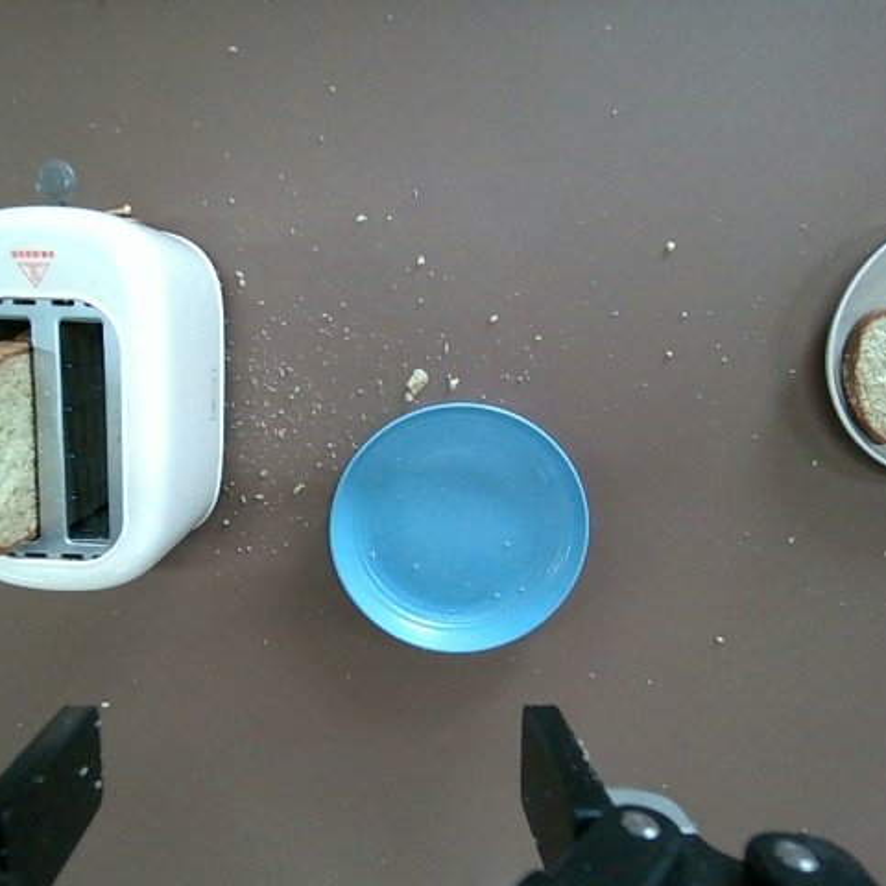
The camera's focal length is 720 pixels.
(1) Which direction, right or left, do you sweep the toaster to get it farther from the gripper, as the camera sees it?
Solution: Left
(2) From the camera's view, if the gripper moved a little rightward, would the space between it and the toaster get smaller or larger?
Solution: Larger
